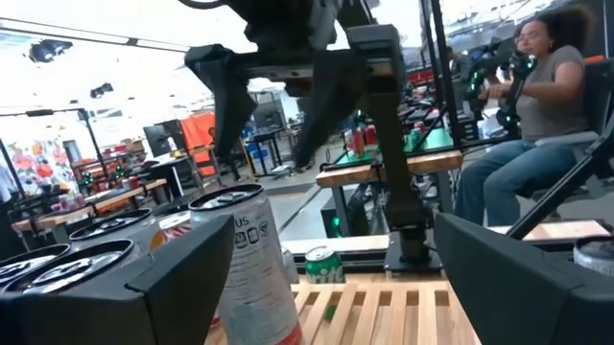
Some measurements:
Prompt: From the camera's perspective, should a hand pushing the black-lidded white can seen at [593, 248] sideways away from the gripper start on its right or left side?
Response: Left

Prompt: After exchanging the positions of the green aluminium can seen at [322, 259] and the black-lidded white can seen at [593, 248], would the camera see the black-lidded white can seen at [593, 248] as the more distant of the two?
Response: Yes

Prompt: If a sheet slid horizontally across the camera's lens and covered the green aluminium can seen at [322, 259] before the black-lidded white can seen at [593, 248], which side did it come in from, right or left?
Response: Left

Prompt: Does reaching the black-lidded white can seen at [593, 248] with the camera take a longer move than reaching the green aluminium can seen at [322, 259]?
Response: No

